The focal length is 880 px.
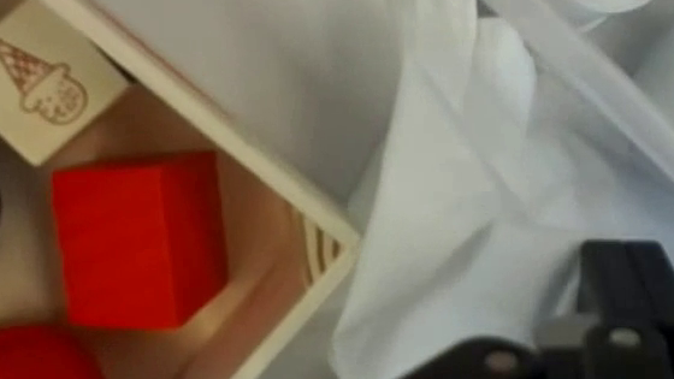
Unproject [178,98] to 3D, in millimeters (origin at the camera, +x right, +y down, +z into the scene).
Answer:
(-33, -19, 194)

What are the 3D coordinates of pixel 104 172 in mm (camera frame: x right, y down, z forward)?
(-54, -4, 221)

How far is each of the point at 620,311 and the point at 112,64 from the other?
0.447ft

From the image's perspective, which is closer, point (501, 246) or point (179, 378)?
point (501, 246)

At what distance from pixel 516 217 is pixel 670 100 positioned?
99 millimetres

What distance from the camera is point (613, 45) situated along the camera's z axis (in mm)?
262

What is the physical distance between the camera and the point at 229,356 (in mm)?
220

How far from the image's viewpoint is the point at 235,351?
217 millimetres

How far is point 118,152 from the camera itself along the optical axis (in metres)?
0.249

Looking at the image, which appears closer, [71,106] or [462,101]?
[462,101]

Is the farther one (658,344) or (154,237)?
(154,237)

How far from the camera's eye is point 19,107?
0.217 meters

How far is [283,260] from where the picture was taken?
0.241 metres

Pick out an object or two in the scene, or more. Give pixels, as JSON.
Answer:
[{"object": "wooden box", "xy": [249, 129]}, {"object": "white wipe", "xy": [465, 226]}]

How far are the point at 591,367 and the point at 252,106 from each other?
0.520ft

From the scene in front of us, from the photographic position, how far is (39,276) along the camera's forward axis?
250mm

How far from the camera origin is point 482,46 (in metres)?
0.164

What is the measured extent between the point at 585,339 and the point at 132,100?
158 millimetres
